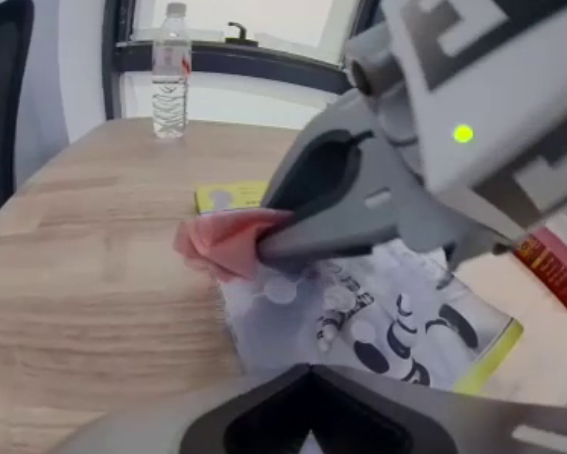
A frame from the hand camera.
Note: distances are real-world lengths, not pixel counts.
Operator: Next, the distance between the spot at pixel [283, 365] and the spot at pixel [373, 242].
Robot: Around 0.079 m
Operator: Next, the distance between the spot at pixel [429, 284] and the spot at pixel [117, 269].
Robot: Around 0.248 m
Operator: Next, the distance between the spot at pixel [157, 398] and the spot at pixel [213, 143].
Robot: Around 0.386 m
Operator: Where along the depth axis is the spot at pixel [117, 269], counting from the camera?
Robot: Around 0.155 m
Operator: What's the camera depth reading for the spot at pixel [283, 365]?
Robot: Around 0.106 m
